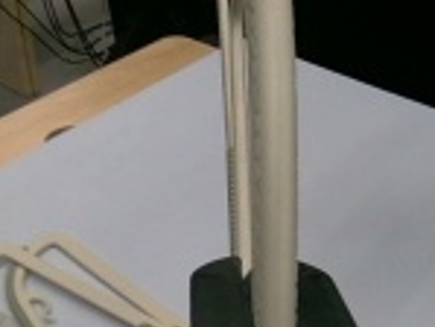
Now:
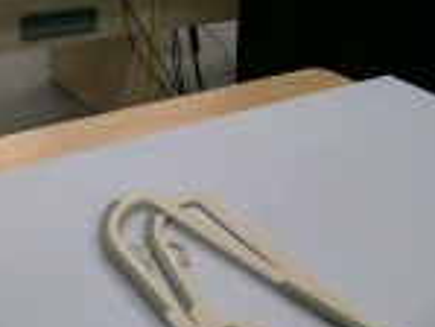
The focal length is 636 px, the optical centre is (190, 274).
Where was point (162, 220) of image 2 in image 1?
[21, 274]
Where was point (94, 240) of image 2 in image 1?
out of view
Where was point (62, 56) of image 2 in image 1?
out of view
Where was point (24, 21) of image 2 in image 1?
out of view
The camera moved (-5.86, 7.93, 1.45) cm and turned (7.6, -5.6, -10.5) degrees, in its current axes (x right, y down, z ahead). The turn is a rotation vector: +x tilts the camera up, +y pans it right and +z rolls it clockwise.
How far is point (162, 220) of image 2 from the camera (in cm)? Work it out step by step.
Same point in image 1: (21, 274)
Lens distortion: small
Without the rotation = (21, 274) rotated by (-7.6, 5.6, 10.5) degrees = (80, 333)
Shift in y = 333 - 220 = 113 px
Pixels from centre = 333 - 274 = 59 px
Depth = (focal length * move down - pixels from centre * move ahead) / shift = (636 * 7.93 - 59 * 1.45) / 113 = (5043.48 - 85.55) / 113 = 4957.93 / 113 = 43.9 cm
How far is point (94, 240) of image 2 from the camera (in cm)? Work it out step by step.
Same point in image 1: out of view, so can't triangulate
Depth by eye ≈ 41.9 cm
